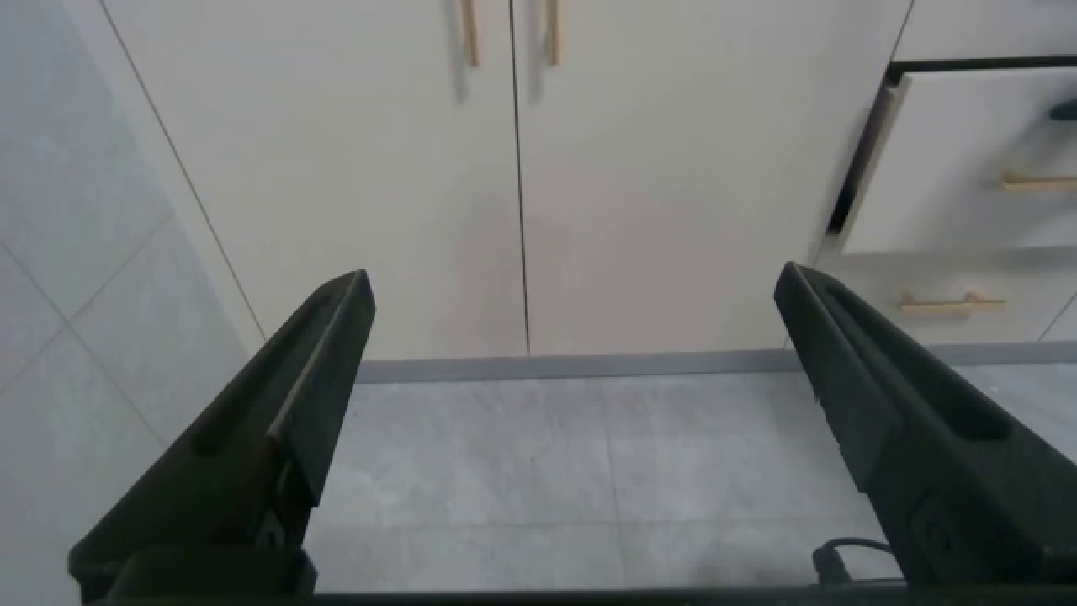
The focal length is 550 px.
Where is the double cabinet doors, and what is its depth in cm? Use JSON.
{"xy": [504, 137], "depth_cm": 65.3}
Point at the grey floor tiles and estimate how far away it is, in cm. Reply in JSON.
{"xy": [556, 455], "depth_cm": 90.6}
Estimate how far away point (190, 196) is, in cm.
67.6
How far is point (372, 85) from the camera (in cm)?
60.4
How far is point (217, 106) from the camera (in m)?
0.607
